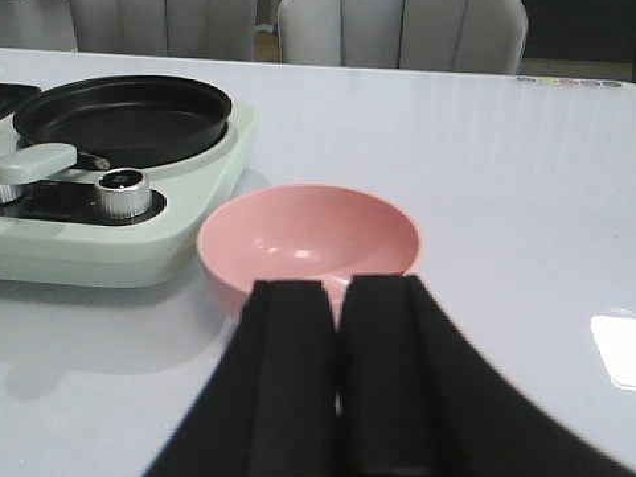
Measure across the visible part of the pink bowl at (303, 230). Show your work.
Actual span ≈ 12.9 cm
Opposite edges: (202, 257), (419, 239)
Apparent span = √((419 - 202)² + (257 - 239)²) = 218 px
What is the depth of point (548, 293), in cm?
44.2
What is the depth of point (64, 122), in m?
0.54
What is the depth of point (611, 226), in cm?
52.7
